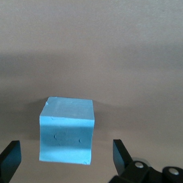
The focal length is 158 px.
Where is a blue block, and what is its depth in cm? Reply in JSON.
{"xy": [66, 130], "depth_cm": 15.7}
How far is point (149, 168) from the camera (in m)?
0.101
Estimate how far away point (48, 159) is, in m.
0.166
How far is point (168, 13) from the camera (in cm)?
18.1
